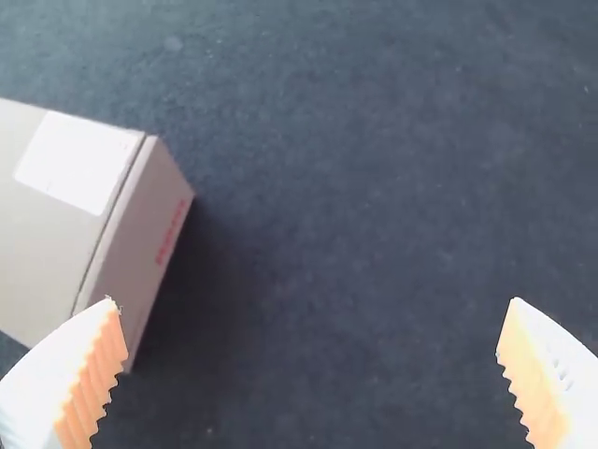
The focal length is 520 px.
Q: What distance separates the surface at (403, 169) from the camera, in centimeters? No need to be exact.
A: The camera is 34cm from the surface at (403, 169).
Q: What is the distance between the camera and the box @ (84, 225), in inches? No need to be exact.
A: The box @ (84, 225) sits about 9in away.
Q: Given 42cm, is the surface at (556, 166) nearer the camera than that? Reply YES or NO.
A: YES
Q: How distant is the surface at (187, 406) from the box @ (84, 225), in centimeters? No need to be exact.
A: roughly 13cm
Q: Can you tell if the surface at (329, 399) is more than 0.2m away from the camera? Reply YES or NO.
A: YES
